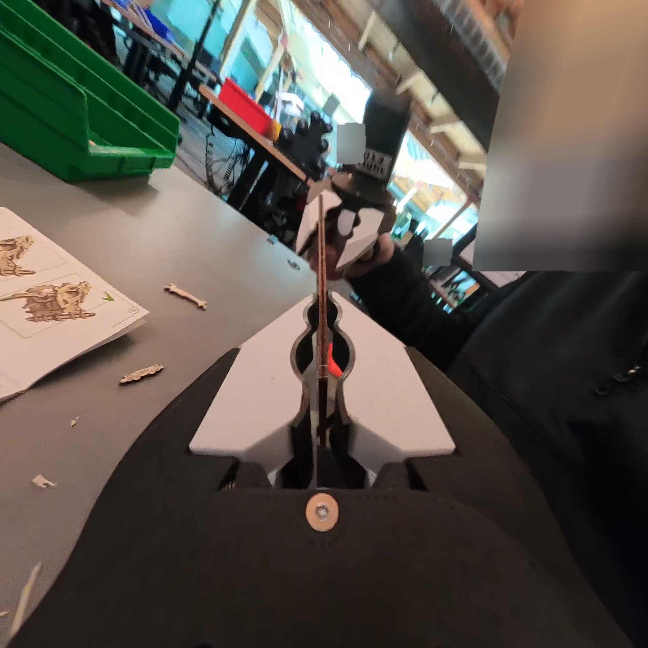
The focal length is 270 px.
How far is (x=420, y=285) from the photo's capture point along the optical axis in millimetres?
396

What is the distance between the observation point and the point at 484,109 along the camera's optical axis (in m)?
3.44

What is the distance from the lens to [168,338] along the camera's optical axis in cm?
25.2

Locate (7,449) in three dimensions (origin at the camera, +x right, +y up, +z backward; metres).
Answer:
(-0.161, -0.064, -0.138)

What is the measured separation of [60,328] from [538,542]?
25.6 centimetres

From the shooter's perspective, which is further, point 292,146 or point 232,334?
point 292,146

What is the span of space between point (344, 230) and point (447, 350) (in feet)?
0.78

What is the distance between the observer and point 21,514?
0.416ft

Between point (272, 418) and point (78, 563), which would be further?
point (272, 418)

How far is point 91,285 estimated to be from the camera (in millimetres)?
214

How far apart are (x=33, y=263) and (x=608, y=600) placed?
40.7 cm

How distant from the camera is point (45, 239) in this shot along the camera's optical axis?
21.5 cm

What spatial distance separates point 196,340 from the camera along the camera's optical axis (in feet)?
0.89

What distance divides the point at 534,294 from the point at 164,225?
46.8 cm

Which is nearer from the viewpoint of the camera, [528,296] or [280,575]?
[280,575]

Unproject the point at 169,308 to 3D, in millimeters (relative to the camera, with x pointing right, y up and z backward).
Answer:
(-159, 16, -279)

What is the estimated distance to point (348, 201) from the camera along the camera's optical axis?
0.975 ft
